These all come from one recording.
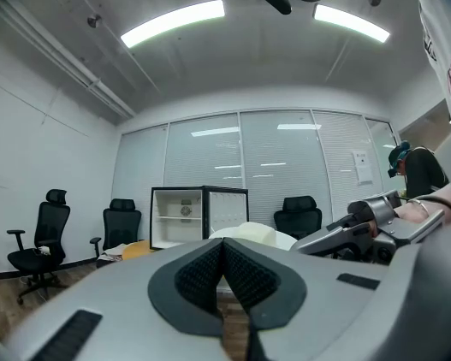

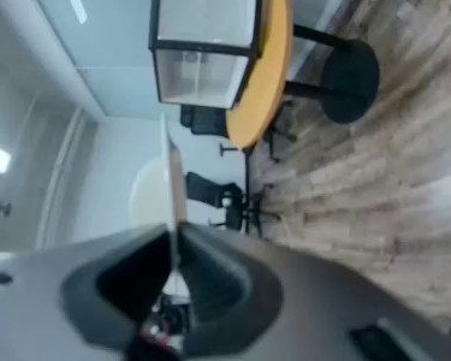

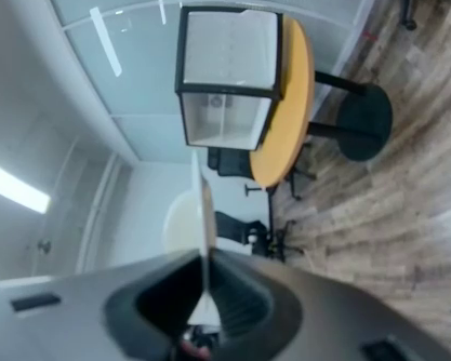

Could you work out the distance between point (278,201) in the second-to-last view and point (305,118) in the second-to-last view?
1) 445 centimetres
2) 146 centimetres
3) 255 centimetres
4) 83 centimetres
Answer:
4
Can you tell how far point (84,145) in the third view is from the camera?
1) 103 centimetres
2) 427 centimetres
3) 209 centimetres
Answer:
3
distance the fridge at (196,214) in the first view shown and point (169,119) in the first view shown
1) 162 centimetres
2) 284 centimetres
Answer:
1
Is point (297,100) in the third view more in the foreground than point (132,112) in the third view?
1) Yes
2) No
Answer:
1
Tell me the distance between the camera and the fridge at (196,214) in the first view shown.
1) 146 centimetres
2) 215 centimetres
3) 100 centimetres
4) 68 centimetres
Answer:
3
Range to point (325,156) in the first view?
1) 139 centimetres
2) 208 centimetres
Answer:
1
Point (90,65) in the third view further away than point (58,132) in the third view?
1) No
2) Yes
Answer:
1
